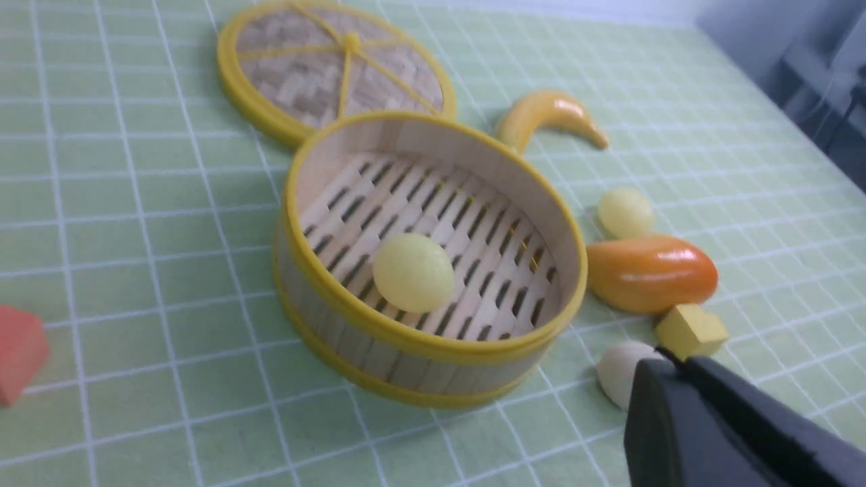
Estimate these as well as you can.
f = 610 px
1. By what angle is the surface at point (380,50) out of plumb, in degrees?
78 degrees
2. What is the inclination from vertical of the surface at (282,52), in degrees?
78 degrees
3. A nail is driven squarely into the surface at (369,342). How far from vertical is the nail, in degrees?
87 degrees
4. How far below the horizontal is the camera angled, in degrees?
43 degrees
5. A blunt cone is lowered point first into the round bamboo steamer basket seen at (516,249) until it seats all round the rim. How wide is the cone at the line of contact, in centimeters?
21.5 cm
